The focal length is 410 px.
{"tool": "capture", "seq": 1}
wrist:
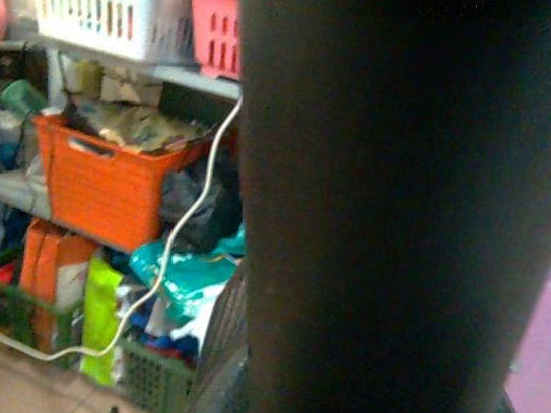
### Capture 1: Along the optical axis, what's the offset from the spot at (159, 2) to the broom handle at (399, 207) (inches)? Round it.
-22 inches.

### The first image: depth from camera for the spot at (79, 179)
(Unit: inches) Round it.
31 inches.

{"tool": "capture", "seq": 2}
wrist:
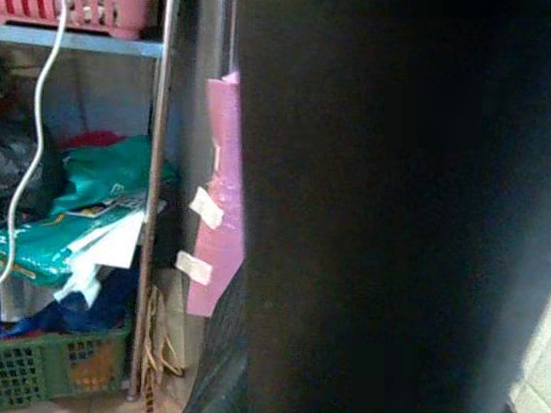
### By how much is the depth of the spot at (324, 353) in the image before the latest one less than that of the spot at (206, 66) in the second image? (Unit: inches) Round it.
19 inches.

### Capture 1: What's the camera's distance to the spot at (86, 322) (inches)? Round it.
38 inches.

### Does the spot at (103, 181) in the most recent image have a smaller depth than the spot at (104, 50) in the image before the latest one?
No.

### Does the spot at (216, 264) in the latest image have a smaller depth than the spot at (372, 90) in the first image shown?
No.

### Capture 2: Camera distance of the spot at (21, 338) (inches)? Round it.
31 inches.

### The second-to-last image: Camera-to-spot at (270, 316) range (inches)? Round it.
3 inches.

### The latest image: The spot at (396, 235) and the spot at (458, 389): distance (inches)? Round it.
1 inch.

